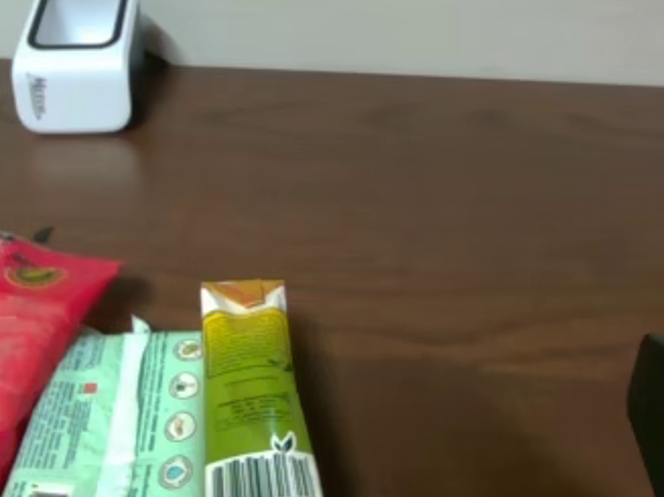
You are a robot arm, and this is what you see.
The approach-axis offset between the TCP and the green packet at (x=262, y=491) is 2.6 inches.
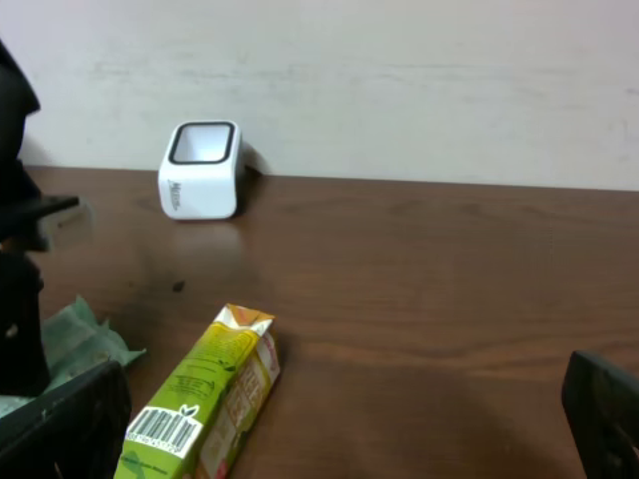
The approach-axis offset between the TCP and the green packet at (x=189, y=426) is 3.2 inches.
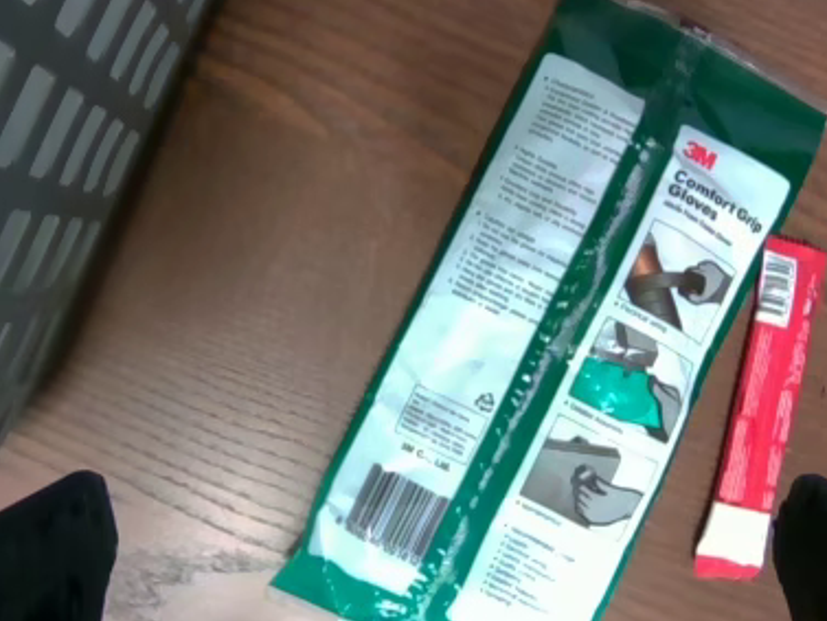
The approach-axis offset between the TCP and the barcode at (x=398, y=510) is 6.1 inches.
